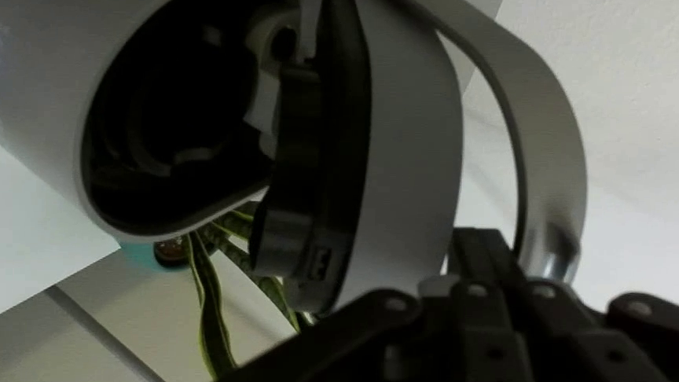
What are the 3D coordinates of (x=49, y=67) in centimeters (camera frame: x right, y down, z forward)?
(-8.8, -3.7, 18.2)

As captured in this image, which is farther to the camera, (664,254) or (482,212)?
(482,212)

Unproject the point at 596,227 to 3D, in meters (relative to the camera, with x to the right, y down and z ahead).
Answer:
(0.304, 0.043, 0.666)

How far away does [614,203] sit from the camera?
642 mm

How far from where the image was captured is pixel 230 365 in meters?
0.534

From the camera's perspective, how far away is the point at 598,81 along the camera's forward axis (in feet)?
1.955

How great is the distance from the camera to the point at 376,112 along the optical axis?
0.578 ft

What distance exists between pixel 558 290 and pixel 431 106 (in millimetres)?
77

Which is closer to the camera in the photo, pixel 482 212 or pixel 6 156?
pixel 6 156

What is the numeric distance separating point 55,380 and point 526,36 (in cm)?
103.3

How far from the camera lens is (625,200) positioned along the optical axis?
2.080 feet

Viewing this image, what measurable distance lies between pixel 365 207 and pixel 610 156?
53.6 centimetres

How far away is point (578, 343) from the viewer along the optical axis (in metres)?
0.098

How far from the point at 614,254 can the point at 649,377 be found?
0.646 metres

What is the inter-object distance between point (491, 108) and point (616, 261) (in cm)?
23.8

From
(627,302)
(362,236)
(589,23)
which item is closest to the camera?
(627,302)

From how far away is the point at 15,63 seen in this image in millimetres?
190

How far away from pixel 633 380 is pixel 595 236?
2.101ft

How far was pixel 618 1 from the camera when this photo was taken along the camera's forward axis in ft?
1.822

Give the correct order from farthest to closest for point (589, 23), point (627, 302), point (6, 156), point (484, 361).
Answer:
point (589, 23)
point (6, 156)
point (627, 302)
point (484, 361)

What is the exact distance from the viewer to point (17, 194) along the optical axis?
0.529m

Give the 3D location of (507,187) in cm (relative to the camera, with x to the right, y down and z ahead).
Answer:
(20.4, -0.4, 68.9)

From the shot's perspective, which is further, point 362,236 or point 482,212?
point 482,212
